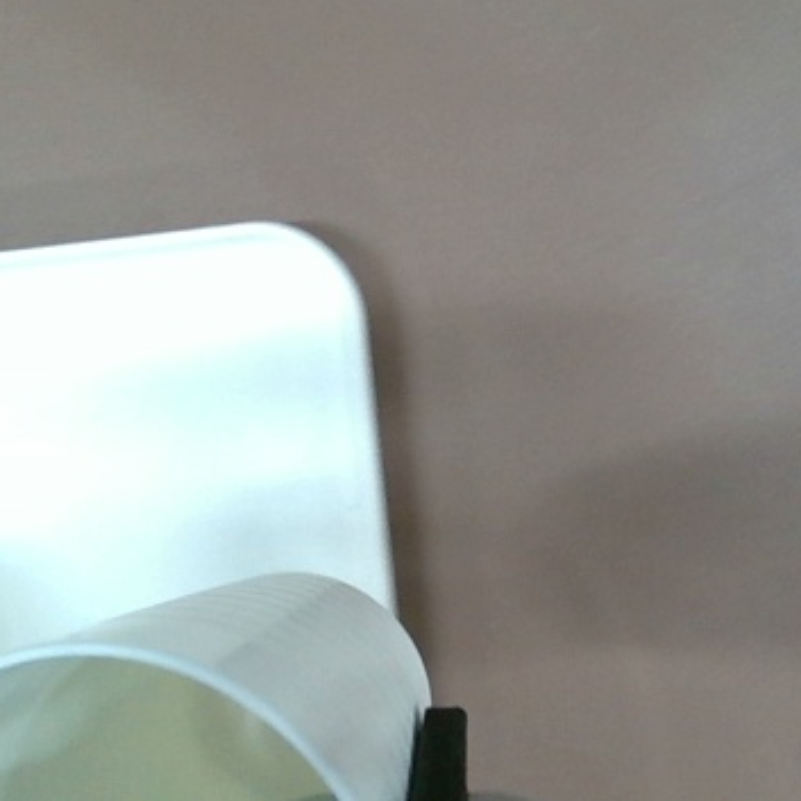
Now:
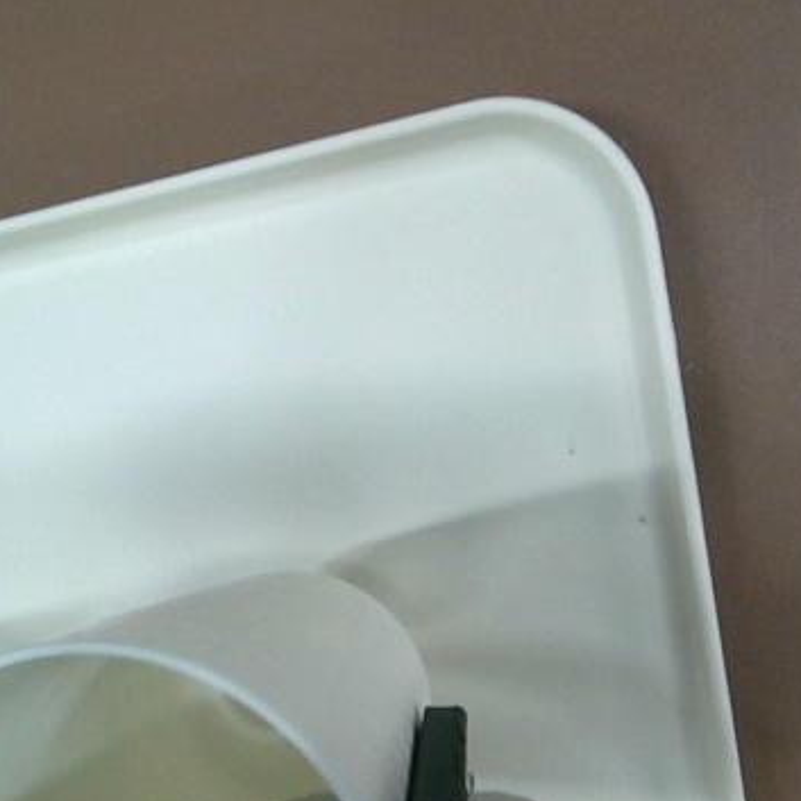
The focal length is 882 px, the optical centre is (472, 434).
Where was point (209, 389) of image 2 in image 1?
[69, 392]
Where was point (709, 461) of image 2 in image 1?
[396, 474]
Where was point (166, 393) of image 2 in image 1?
[39, 392]
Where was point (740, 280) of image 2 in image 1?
[422, 357]
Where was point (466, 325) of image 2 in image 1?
[243, 369]
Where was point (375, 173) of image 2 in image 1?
[186, 258]
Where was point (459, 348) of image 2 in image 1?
[238, 383]
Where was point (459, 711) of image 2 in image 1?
on the gripper
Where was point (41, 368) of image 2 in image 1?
out of view
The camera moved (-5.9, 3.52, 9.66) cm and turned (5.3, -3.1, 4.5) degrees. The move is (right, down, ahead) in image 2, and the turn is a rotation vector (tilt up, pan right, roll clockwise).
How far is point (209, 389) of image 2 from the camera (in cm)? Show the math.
Same point in image 1: (69, 392)
Lens distortion: small
Corrected for the turn = (69, 392) rotated by (-5.3, 3.1, -4.5) degrees = (126, 503)
Parallax in y = 503 − 389 = 114 px
Pixels from centre = 503 − 434 = 69 px
Depth = (focal length × move down − pixels from centre × move ahead) ÷ parallax = (882 × 3.52 − 69 × 9.66) ÷ 114 = (3104.64 − 666.54) ÷ 114 = 2438.1 ÷ 114 = 21.4 cm
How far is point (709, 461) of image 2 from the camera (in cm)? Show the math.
Same point in image 1: (396, 474)
Lens distortion: small
Corrected for the turn = (396, 474) rotated by (-5.3, 3.1, -4.5) degrees = (450, 560)
Parallax in x = 450 − 709 = -259 px
Pixels from centre = 450 − 472 = -22 px
Depth = (focal length × move right − pixels from centre × move ahead) ÷ parallax = (882 × (-5.9) − (-22) × 9.66) ÷ (-259) = (-5203.8 − (-212.52)) ÷ (-259) = -4991.28 ÷ (-259) = 19.3 cm
